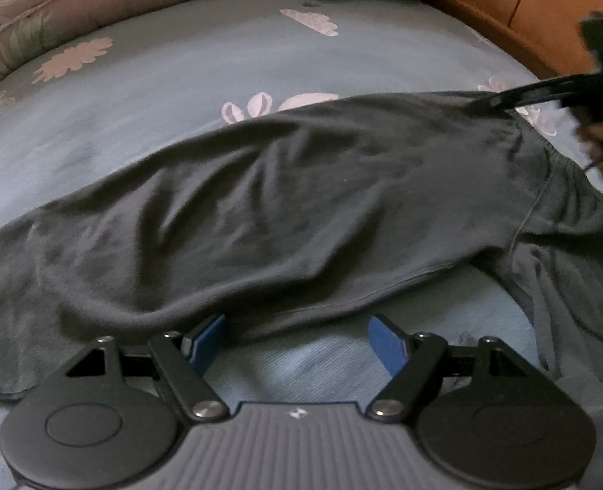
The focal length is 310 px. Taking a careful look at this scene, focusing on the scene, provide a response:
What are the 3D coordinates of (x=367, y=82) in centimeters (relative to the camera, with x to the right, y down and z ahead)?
(7.4, -18.3, 30.5)

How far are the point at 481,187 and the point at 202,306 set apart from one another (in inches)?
9.76

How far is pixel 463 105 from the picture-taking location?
0.302 m

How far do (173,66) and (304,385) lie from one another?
1.152 feet

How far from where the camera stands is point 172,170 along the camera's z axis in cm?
20.8

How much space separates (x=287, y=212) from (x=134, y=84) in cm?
24.5

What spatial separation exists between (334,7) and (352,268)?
539mm

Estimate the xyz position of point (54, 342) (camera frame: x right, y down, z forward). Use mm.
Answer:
(-153, 60, 136)

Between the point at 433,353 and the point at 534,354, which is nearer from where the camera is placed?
the point at 433,353

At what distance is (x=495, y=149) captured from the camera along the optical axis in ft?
0.904

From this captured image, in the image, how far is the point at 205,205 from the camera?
0.199 metres

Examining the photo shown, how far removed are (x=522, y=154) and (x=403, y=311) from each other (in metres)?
0.266

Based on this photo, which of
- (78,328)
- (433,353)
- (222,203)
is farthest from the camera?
(222,203)

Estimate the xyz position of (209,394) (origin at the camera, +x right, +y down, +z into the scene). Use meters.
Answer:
(-0.022, 0.036, 0.065)

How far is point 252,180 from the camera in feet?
0.698

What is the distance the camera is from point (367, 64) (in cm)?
33.1

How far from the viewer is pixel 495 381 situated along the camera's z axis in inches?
2.43

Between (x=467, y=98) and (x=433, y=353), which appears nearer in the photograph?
(x=433, y=353)

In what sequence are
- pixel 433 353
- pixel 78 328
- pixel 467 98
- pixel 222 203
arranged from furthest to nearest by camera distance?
pixel 467 98 → pixel 222 203 → pixel 78 328 → pixel 433 353

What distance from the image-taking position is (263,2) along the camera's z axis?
0.435 m

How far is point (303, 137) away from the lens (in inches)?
9.17

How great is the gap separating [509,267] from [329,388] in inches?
6.26
